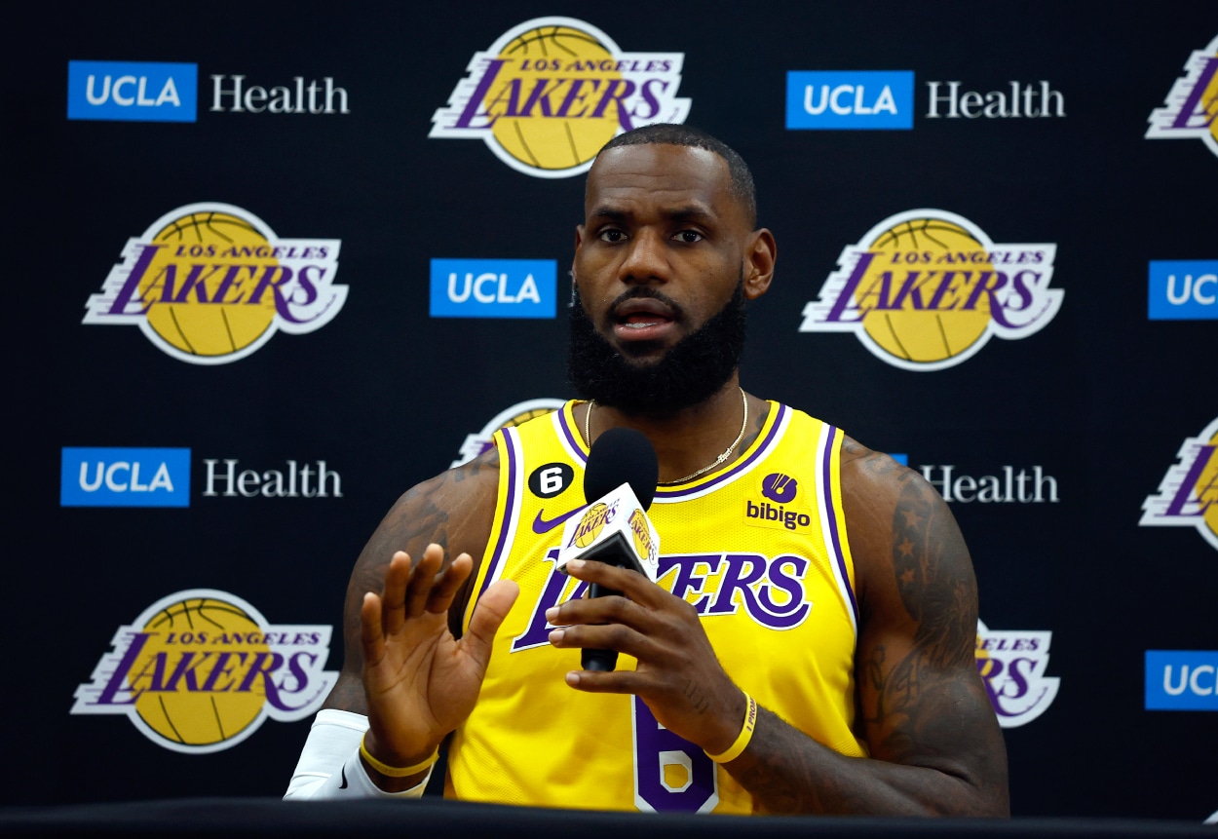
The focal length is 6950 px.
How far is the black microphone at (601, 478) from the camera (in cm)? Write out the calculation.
Opposite edges: (616, 427), (612, 670)
Real span across the view ≈ 20.6 cm
Span in the image = √((616 − 612)² + (670 − 427)²) = 243 px
Distance = focal length × real span ÷ span in the image = 6950 × 20.6 ÷ 243 = 589.2 cm
